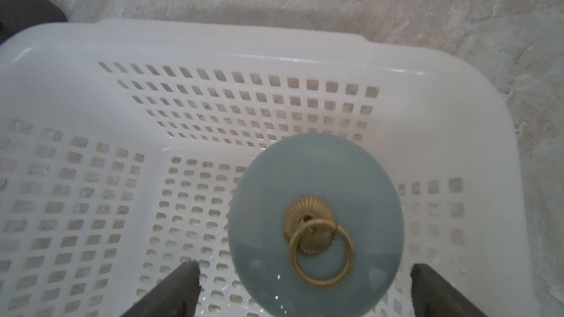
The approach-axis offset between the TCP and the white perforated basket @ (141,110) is 10.0 centimeters.
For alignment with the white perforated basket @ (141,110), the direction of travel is left.
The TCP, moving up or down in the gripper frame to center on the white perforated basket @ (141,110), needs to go 3.4 centimeters up.
